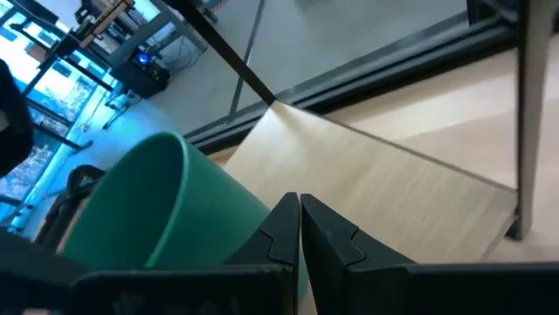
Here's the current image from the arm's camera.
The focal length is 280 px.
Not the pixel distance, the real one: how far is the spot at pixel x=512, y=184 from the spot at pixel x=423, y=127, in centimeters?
7.0 centimeters.
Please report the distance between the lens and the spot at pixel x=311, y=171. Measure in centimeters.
20.3 centimeters.
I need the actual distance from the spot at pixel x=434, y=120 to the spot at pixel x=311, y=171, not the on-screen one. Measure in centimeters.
10.3 centimeters.
